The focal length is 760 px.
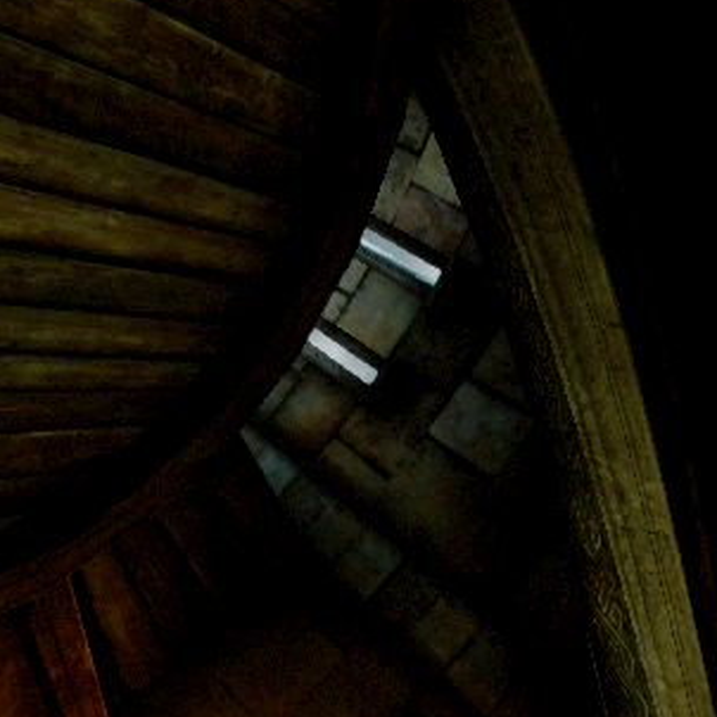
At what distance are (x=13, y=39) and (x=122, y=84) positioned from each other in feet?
1.25

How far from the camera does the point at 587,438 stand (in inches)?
113

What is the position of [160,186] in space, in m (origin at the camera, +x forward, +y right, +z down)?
(2.70, -0.71, -0.59)

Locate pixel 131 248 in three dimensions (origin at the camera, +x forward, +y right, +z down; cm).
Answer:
(273, -83, -39)

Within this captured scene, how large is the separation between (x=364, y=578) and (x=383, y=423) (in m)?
1.25

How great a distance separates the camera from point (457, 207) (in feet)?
19.9

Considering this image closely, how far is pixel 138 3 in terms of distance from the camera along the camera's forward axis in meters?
2.31

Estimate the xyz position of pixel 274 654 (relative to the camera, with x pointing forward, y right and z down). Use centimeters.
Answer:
(539, -63, 221)

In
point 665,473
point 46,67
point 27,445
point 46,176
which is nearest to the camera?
point 46,67

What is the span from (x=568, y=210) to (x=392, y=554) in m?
3.23

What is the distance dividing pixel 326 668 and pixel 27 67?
14.6 ft

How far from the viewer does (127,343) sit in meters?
2.95

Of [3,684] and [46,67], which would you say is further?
[3,684]

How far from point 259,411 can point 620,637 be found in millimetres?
4266

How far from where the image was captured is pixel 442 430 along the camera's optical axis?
5899mm

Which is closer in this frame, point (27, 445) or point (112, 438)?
point (27, 445)

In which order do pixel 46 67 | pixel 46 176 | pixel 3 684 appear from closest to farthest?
pixel 46 67 < pixel 46 176 < pixel 3 684

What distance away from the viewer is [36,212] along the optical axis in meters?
2.36

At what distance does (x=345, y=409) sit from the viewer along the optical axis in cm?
625

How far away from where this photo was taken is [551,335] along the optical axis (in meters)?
2.93

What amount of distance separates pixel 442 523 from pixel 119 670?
2.56 metres

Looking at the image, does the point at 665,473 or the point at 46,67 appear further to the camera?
the point at 665,473

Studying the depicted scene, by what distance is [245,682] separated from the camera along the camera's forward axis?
17.3ft
